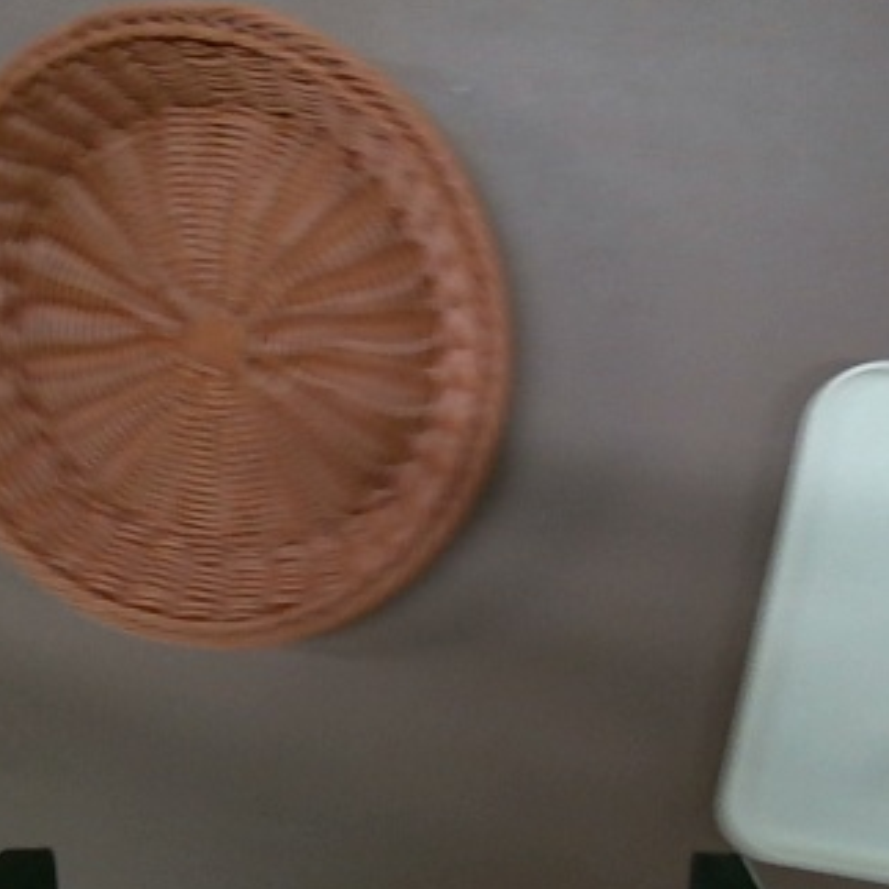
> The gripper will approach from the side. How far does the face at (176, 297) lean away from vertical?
89 degrees
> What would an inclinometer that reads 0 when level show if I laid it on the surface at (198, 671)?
0 degrees
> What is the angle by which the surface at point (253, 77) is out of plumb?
28 degrees
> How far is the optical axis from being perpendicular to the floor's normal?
77 degrees
